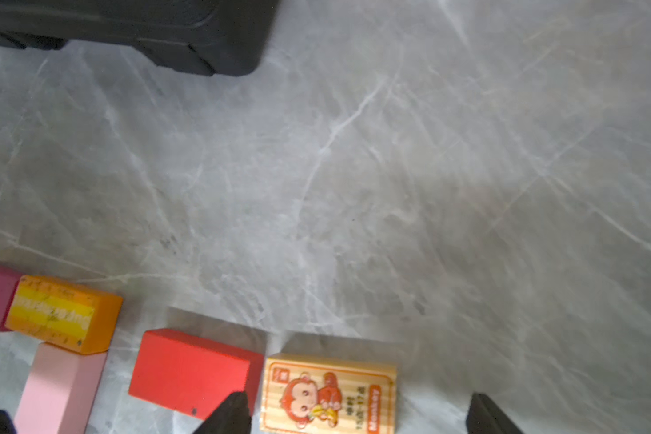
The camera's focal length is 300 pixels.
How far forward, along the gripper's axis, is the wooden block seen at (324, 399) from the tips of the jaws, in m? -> 0.025 m.
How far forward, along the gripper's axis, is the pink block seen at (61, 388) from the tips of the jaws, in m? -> 0.042 m.
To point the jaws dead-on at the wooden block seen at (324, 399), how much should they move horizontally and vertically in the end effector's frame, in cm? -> The gripper should go 1.6 cm to the left and 2.8 cm down.
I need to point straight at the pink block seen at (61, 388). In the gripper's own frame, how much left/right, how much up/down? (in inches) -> To line the gripper up with the pink block seen at (61, 388) in its own frame, it should move 6.0 in to the left and 1.7 in down.
